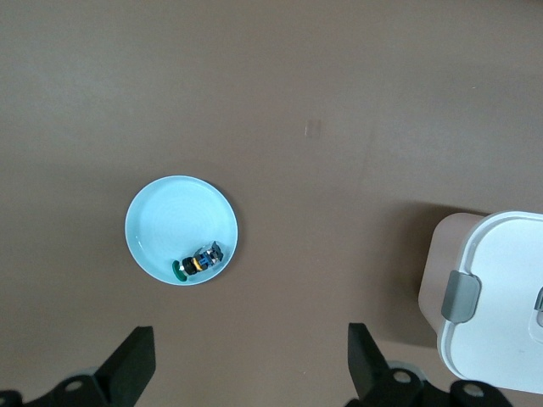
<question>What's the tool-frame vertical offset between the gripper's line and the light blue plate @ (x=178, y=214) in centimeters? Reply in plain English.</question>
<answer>1.6 centimetres up in the wrist view.</answer>
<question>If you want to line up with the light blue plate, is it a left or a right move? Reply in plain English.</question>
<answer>Pretty sure it's left.</answer>
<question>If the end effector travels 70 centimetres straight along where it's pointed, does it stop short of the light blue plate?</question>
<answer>No.</answer>
